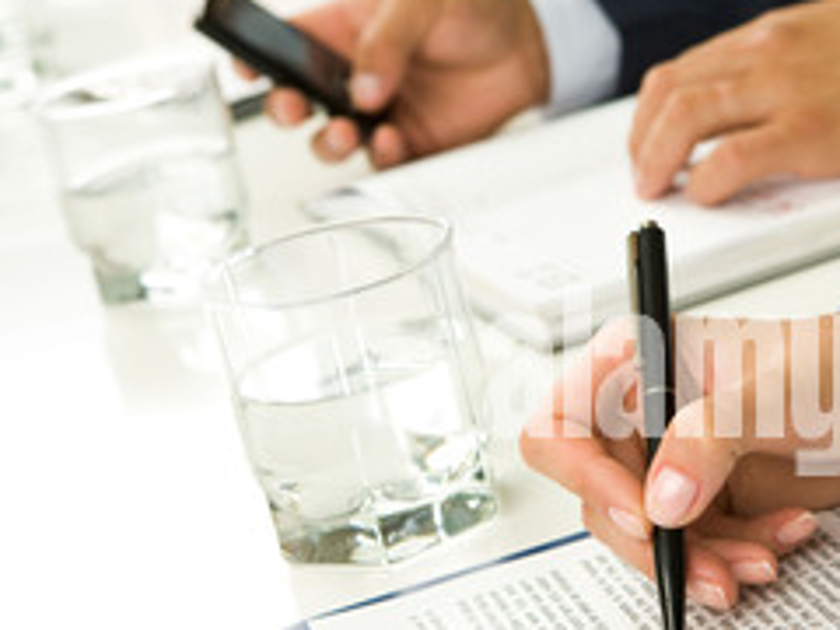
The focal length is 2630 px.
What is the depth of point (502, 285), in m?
0.934
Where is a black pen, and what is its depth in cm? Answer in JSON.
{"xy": [659, 411], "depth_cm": 75.4}
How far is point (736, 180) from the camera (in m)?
0.978
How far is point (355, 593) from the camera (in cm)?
78.2
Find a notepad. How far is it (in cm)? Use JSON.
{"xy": [589, 211], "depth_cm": 99.9}
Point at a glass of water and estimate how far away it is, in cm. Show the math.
Position in the image: (358, 390)
Edges: (327, 225), (393, 561)
Span in the image = √((393 - 327)² + (561 - 225)²) = 342 px
Real span ≈ 10.4 cm
Depth = focal length × real span / span in the image = 2630 × 10.4 / 342 = 80.0 cm
